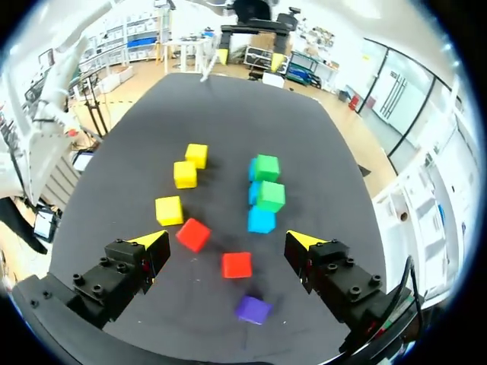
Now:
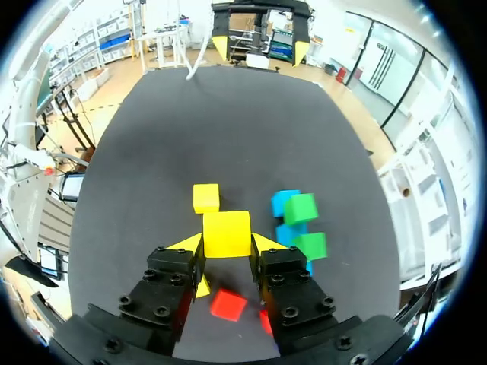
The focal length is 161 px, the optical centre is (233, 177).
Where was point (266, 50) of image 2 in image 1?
[284, 71]
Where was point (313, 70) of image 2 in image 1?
[327, 95]
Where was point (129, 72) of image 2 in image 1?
[151, 74]
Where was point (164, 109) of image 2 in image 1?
[178, 101]
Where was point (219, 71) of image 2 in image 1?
[231, 81]
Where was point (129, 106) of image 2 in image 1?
[151, 96]
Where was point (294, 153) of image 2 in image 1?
[275, 144]
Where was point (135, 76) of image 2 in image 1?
[156, 78]
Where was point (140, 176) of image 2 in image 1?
[150, 141]
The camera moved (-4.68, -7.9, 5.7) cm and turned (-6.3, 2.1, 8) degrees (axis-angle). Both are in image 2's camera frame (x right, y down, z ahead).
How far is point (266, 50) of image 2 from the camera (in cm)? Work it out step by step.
Match in image 1: (284, 71)
Lens distortion: too large to triangulate
Depth ~ 270.8 cm
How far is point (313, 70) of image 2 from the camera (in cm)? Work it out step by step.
Match in image 1: (327, 95)
Lens distortion: too large to triangulate
Depth ~ 297.7 cm
